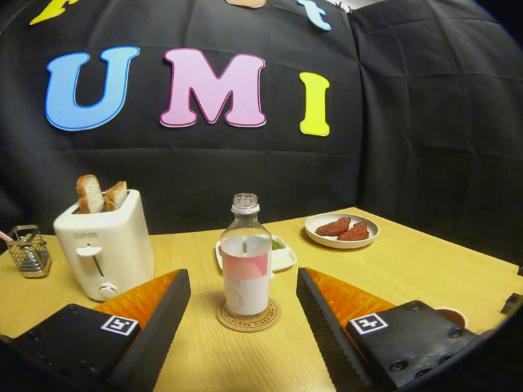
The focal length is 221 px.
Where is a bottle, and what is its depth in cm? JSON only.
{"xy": [246, 257], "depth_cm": 20.8}
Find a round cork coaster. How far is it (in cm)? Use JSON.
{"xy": [248, 316], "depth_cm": 23.5}
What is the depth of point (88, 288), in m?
0.21
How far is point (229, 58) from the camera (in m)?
0.62
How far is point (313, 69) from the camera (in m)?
0.79
